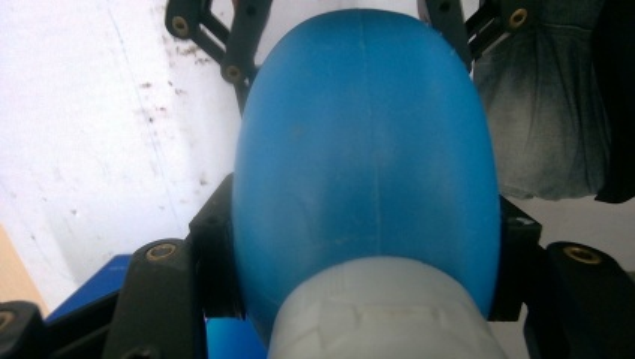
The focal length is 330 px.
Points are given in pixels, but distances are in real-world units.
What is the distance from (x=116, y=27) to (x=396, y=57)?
300mm

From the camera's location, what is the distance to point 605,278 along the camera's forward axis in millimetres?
63

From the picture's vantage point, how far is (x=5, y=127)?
31.7 cm

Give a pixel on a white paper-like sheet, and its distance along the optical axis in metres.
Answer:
(98,135), 0.315 metres

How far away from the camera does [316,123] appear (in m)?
0.07

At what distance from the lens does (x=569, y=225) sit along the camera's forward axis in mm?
1101

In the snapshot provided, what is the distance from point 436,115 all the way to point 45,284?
509 mm

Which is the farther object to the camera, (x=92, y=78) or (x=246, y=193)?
(x=92, y=78)

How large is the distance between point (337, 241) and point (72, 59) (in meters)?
0.34

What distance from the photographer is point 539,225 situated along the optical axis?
0.08 metres

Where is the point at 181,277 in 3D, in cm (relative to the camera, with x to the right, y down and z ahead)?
(-2.8, 2.0, 6.6)

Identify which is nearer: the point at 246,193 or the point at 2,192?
the point at 246,193

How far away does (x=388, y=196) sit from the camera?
0.07 m

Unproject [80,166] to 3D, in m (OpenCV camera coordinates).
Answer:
(-0.243, -0.013, 0.330)

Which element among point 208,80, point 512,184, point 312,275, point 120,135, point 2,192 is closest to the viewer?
point 312,275

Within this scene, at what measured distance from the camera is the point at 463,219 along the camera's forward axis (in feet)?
0.22

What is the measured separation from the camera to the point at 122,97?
299 mm

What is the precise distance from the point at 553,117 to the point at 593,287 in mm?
415
